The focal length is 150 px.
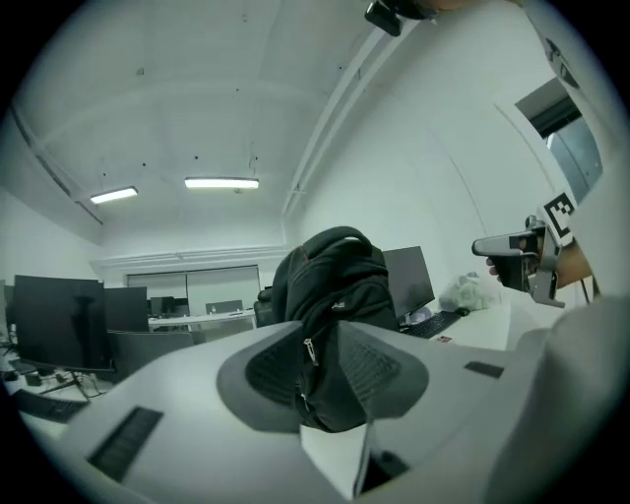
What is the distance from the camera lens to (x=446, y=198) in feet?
2.627

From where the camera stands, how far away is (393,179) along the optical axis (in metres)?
1.182

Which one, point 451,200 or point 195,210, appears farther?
point 195,210

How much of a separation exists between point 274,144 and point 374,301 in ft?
8.646

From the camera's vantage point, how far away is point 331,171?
2040 mm

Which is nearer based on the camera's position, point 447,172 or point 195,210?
point 447,172

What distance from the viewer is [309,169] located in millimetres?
2098

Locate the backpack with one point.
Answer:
[335,280]

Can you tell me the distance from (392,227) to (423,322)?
33.11 inches

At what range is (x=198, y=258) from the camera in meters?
2.556

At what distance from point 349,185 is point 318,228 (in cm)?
95.2

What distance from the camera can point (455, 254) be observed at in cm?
78.4

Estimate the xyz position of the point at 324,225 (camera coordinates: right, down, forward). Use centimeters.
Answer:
(11.6, -37.5, 231.2)

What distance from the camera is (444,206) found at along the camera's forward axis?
823 mm

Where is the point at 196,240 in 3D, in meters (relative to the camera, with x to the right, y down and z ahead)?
(-2.427, -0.181, 2.511)

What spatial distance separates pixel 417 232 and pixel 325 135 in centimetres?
157.2

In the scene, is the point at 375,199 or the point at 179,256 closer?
the point at 375,199

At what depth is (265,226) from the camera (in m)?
3.123
